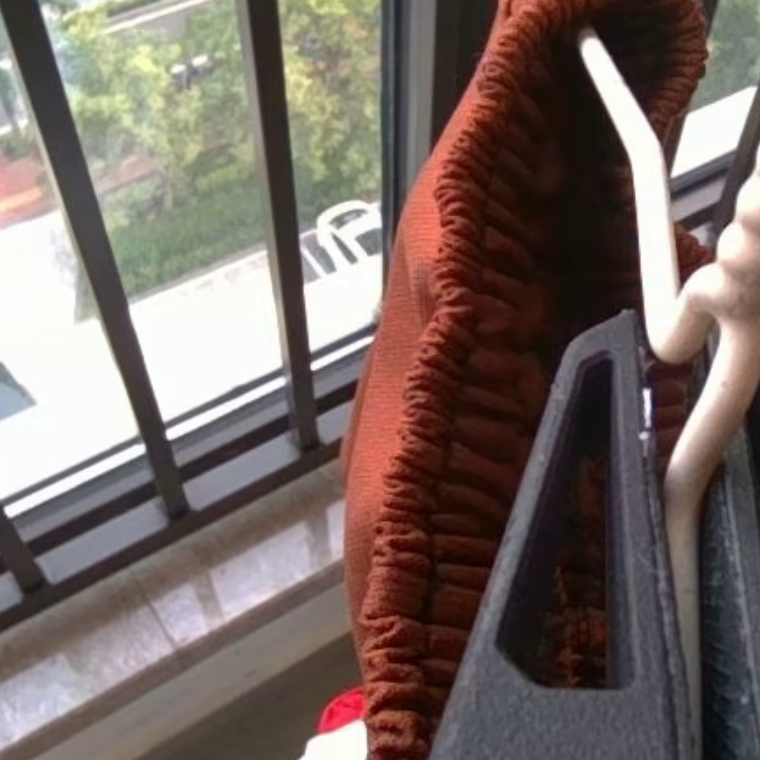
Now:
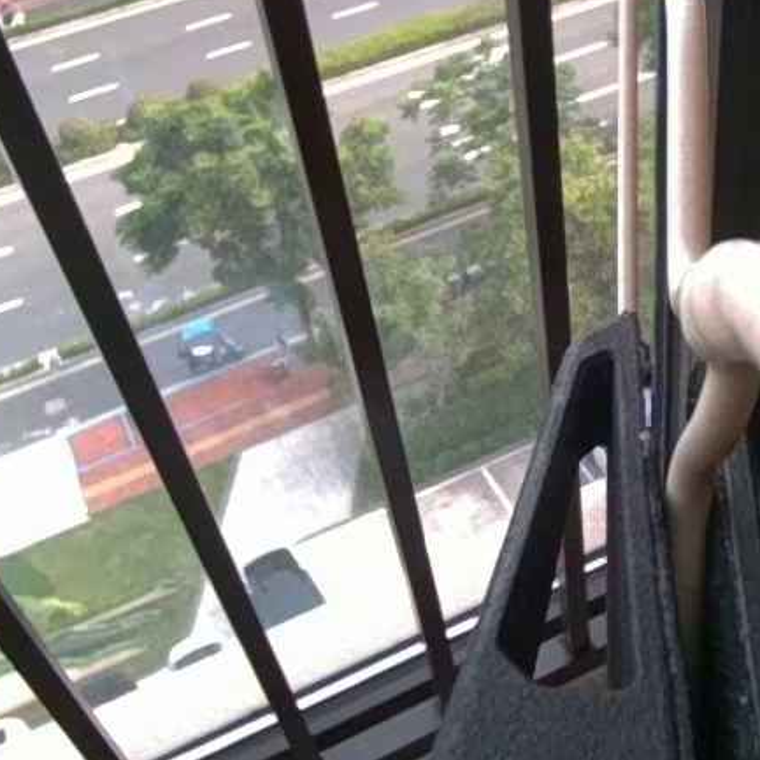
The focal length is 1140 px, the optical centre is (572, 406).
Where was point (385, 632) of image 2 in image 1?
[101, 439]
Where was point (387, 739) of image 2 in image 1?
[107, 542]
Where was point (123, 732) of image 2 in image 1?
out of view
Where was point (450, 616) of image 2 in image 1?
[170, 418]
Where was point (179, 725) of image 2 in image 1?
out of view
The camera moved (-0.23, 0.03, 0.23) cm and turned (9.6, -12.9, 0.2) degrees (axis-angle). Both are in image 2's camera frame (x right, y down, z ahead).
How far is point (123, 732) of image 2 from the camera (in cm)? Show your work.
Same point in image 1: out of view, so can't triangulate
Depth by eye ≈ 78.3 cm
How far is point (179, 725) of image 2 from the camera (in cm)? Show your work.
Same point in image 1: out of view, so can't triangulate
Depth by eye ≈ 81.1 cm
